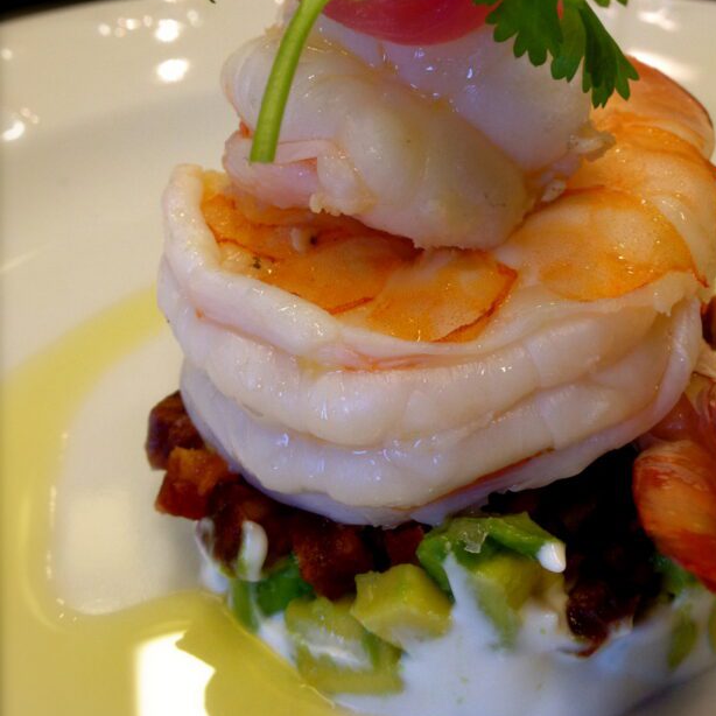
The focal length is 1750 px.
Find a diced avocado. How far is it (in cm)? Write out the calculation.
Location: (481, 541)
Edge pixels: (418, 554), (543, 530)
Apparent size = √((543 − 418)² + (554 − 530)²) = 127 px
Actual size ≈ 1.5 cm
Depth = focal length × actual size ÷ apparent size = 1750 × 1.5 ÷ 127 = 20.7 cm
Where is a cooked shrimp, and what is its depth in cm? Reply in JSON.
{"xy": [447, 327], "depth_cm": 19.1}
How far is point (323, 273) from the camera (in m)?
0.198
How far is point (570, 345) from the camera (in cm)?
18.9
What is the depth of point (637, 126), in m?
0.217
